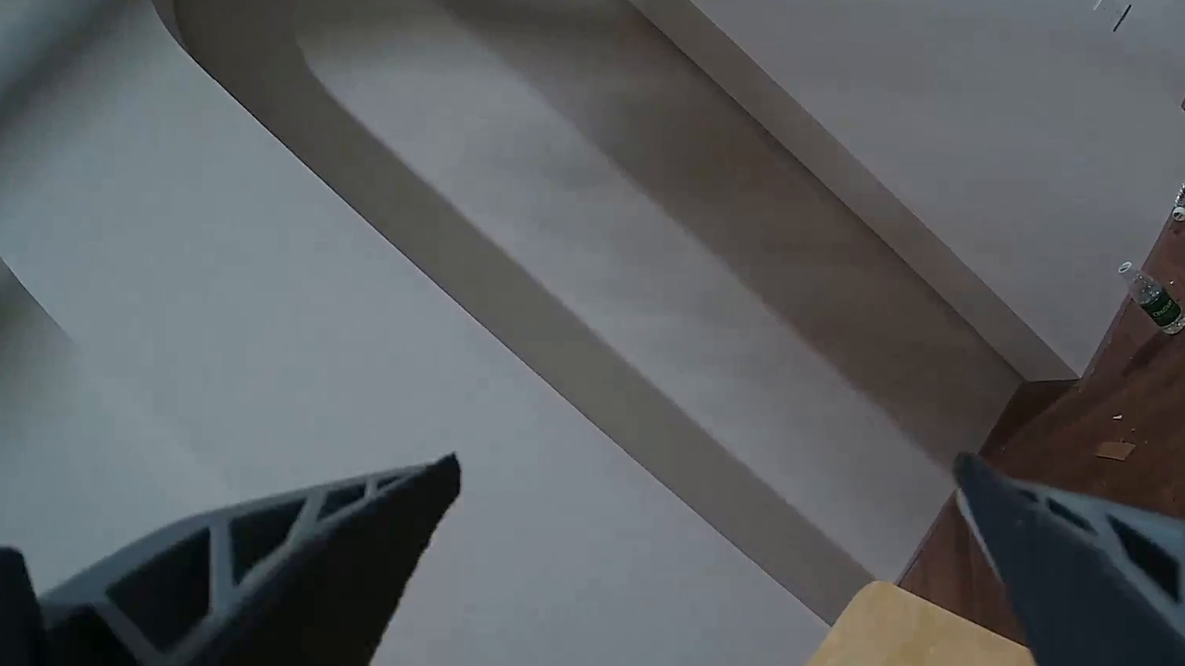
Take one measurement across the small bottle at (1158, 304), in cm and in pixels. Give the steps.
Real size ≈ 18.5 cm
Edge pixels: (1122, 262), (1181, 330)
Size in pixels = √((1181 - 1122)² + (330 - 262)²) = 90 px
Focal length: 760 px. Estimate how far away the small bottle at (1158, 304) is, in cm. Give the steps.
Distance = focal length · real size / size in pixels = 760 · 18.5 / 90 = 156.2 cm
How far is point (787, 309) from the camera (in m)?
1.731
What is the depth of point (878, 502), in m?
1.711
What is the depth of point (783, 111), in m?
1.672
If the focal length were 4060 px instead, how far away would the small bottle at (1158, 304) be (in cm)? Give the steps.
Distance = focal length · real size / size in pixels = 4060 · 18.5 / 90 = 834.6 cm
